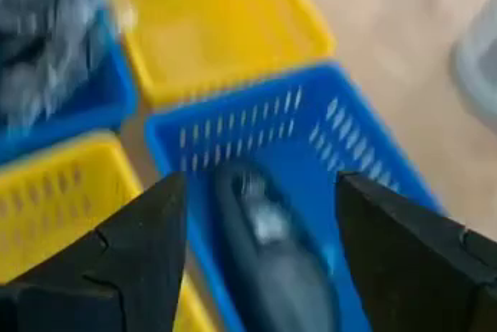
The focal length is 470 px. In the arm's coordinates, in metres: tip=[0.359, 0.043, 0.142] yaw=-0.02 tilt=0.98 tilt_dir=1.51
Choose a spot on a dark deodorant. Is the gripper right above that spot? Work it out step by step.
Dark deodorant: at (272, 259)
Spot straight below the gripper: (225, 287)
Offset right in the image ≈ 0.023 m
Offset up in the image ≈ 0.016 m
Image right, in the arm's axes = (cos(yaw), sin(yaw)) = (cos(-0.02), sin(-0.02)) = (1.000, -0.020)
Image up, in the arm's axes = (-sin(yaw), cos(yaw)) = (0.020, 1.000)
Move = offset right * image right + offset up * image up = 0.023 * (1.000, -0.020) + 0.016 * (0.020, 1.000) = (0.023, 0.016) m
Goal = tip + move = (0.359, 0.043) + (0.023, 0.016) = (0.382, 0.059) m
Length of the move = sqrt(0.023^2 + 0.016^2) = 0.028 m
Lined up (within 0.02 m)? 0.028 >= 0.02, so no
